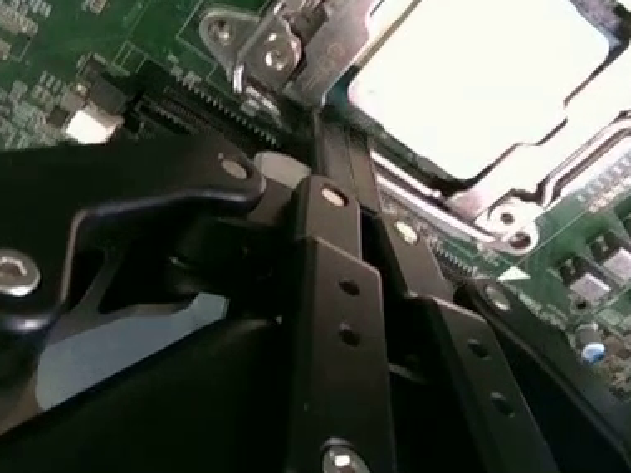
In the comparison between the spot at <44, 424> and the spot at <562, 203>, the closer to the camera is the spot at <44, 424>.
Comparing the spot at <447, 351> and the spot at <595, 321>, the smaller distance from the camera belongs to the spot at <447, 351>.
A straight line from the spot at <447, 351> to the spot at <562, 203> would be ninety-two millimetres long.
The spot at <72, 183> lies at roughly eighty-eight millimetres from the camera.
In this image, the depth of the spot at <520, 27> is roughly one hundred thirty-two millimetres.
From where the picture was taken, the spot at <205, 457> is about sixty-eight millimetres away.
